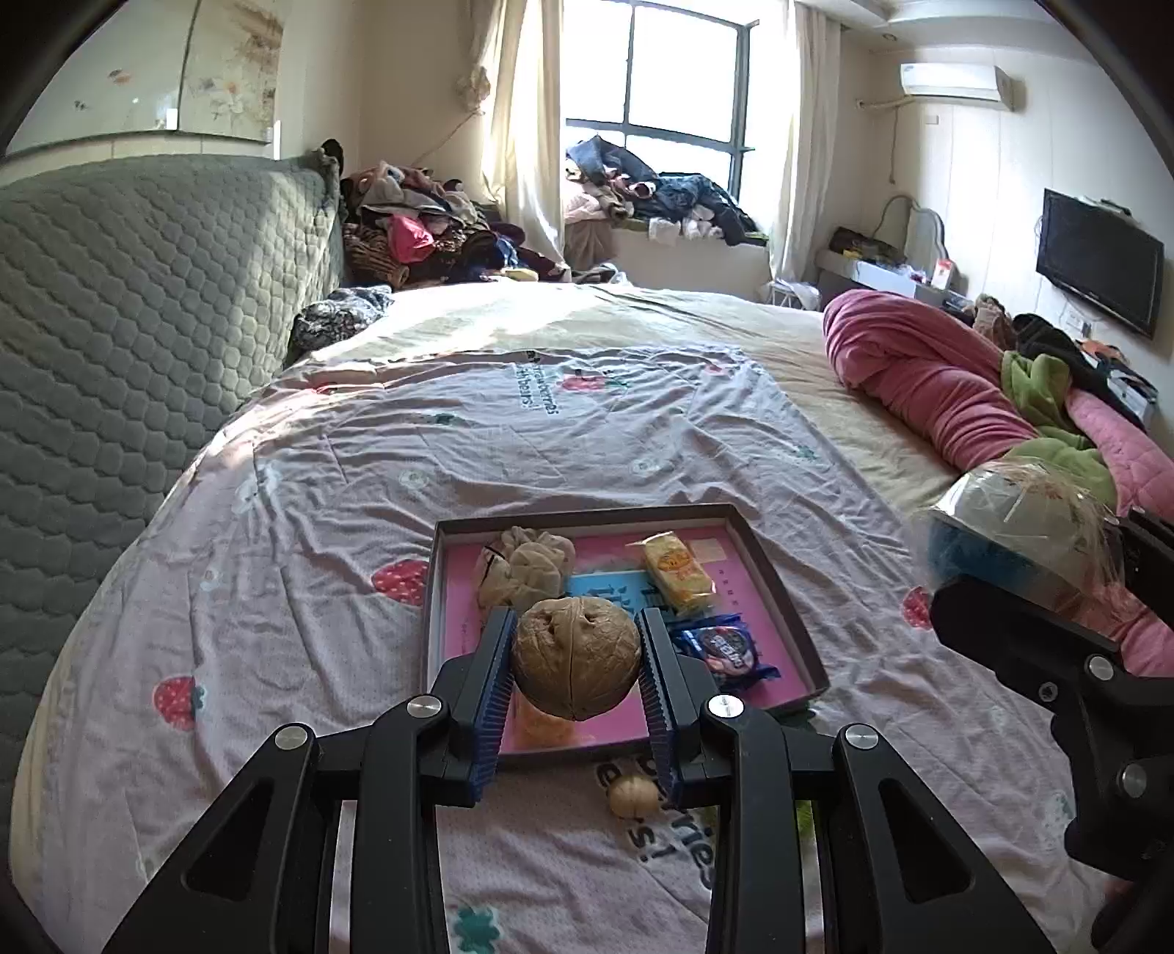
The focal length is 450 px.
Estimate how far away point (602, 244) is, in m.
2.34
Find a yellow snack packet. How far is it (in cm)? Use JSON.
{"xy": [678, 573], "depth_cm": 38.9}
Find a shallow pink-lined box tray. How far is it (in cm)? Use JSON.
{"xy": [762, 558], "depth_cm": 40.9}
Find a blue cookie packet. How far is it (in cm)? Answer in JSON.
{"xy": [726, 650], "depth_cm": 32.5}
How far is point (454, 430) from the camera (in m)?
0.59
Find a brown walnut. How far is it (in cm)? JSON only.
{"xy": [575, 655], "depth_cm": 9.7}
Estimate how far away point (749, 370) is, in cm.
82.1
